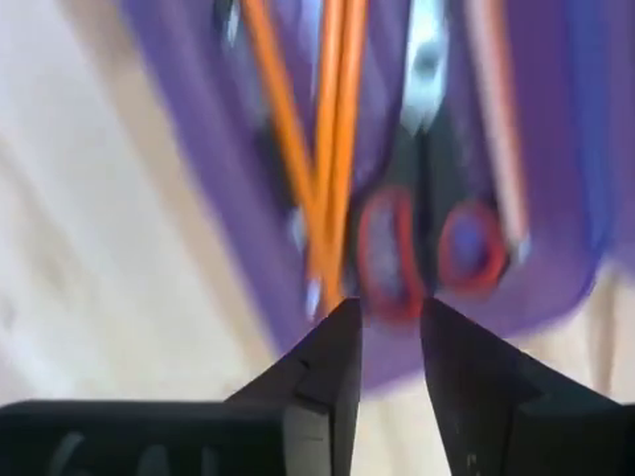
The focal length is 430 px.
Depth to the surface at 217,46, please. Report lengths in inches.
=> 6.5
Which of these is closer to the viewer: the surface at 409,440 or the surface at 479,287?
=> surface at 479,287
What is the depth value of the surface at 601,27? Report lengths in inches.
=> 6.7
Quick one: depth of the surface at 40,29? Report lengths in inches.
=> 6.3
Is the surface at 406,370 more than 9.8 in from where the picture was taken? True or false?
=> False.
